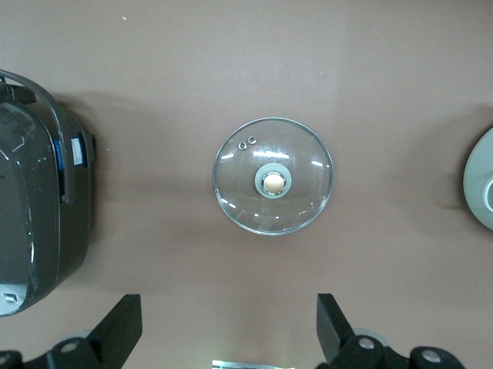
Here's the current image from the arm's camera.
- the lid at (273, 165) how wide
Use centimeters. Leave out the unit.
= 23.6
- dist the lid at (273, 165) to the grey side handle at (58, 114)? Use centimeters. Leave out the unit.
= 36.3
- Which is at a greater distance from the camera, the lid at (273, 165) or the grey side handle?
= lid
